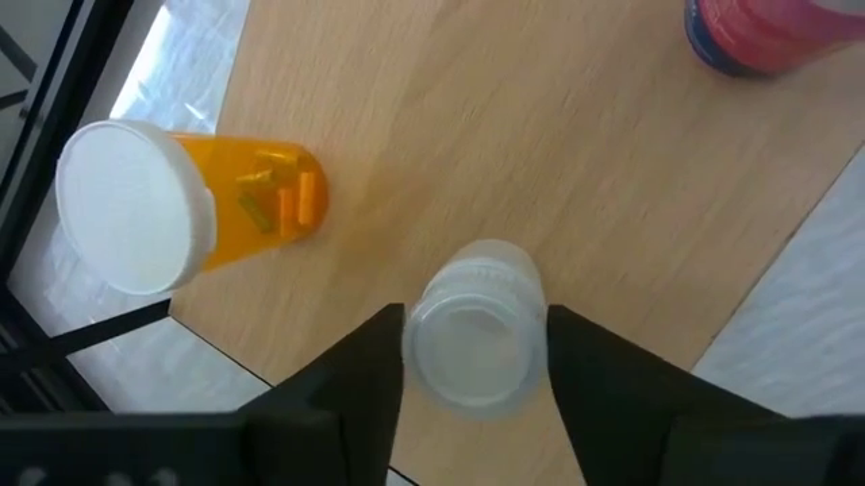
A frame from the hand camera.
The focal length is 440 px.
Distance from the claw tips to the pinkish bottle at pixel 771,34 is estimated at 8.5 centimetres.
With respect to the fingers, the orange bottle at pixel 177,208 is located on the left.
